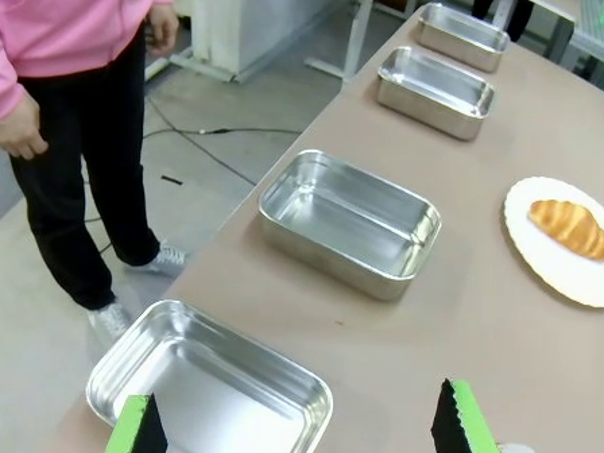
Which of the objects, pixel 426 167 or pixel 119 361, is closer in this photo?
pixel 119 361

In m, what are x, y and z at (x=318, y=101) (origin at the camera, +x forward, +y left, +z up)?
(2.315, -0.085, 0.607)

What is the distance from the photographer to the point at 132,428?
0.352 ft

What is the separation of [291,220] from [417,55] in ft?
1.430

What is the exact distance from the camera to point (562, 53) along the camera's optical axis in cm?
201.0

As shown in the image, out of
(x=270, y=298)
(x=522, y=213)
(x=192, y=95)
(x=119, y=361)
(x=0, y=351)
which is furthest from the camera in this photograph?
(x=192, y=95)

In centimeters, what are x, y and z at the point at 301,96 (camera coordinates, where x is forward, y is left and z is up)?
(232.5, -0.1, 63.7)

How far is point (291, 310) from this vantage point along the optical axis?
1.633 ft

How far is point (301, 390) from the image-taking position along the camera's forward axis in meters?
0.410

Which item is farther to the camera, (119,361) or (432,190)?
(432,190)

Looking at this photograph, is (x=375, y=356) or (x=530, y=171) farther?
(x=530, y=171)

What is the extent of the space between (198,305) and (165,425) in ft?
0.435

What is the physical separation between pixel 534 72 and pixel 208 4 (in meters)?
1.661

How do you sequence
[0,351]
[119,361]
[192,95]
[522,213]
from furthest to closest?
[192,95] → [0,351] → [522,213] → [119,361]

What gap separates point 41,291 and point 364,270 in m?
1.283

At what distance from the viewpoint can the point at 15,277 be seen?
1414 mm

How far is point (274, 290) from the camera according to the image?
0.512 metres

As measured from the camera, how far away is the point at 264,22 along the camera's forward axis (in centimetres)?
230.2

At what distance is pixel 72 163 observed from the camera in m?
0.880

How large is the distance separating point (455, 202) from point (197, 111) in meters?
1.723

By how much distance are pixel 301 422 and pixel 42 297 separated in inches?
49.81

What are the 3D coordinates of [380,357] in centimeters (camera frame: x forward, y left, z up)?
(47.4, -8.1, -13.1)

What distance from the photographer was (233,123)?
2.113m
